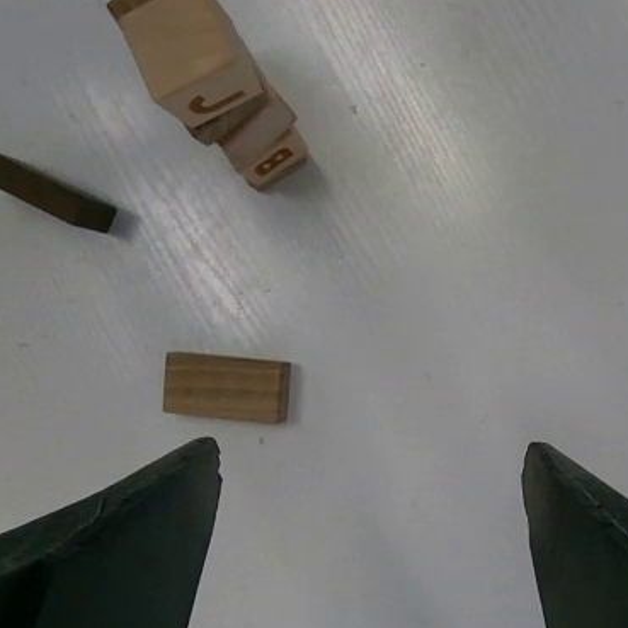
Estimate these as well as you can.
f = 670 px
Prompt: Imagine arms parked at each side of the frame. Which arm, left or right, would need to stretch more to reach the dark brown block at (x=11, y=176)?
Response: right

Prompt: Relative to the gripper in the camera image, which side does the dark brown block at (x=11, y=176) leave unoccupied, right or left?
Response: right

